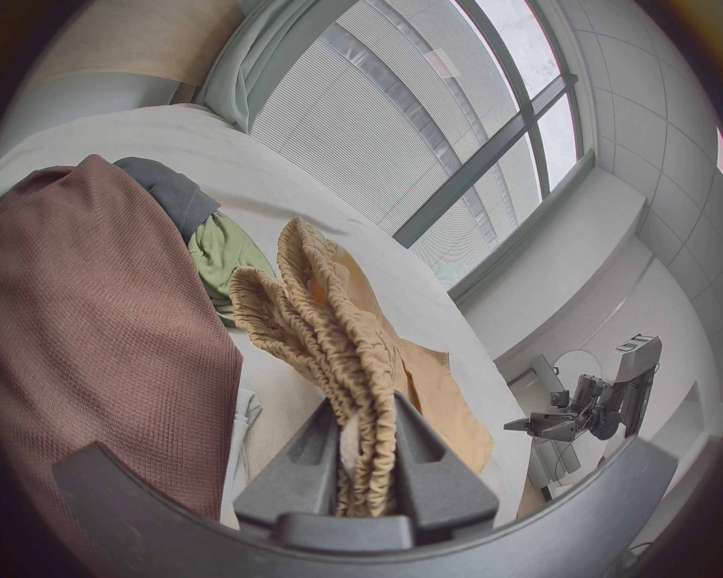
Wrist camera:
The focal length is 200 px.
I'd like the distance from the camera to the surface at (322, 198).
Answer: roughly 28.4 inches
Does the surface at (502, 325) lie beyond 100 inches of the camera?
Answer: no
I need the actual distance from the surface at (413, 134) to the surface at (322, 198), not the on-screen one.
Answer: roughly 31.9 inches
